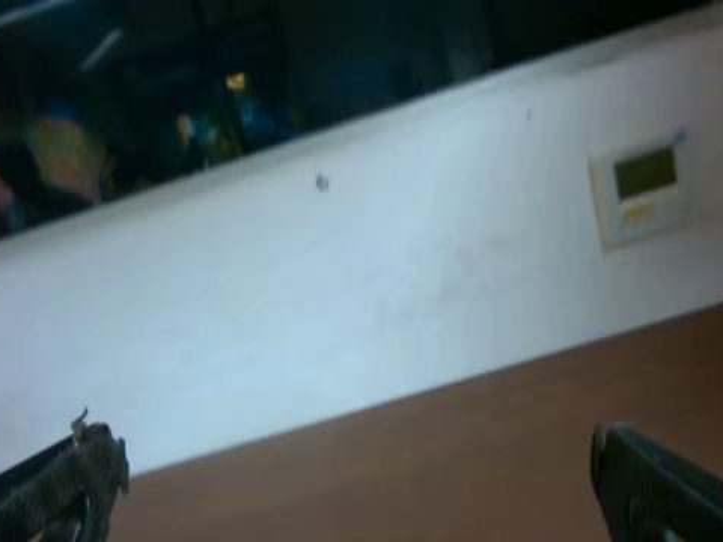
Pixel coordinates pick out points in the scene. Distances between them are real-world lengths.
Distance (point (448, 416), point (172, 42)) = 58.9 cm
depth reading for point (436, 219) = 65.3 cm
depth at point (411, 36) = 60.2 cm
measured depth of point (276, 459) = 66.9 cm
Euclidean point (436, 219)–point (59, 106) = 50.4 cm
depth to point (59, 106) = 61.4 cm
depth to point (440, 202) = 64.8 cm
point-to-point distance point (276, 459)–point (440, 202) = 41.5 cm
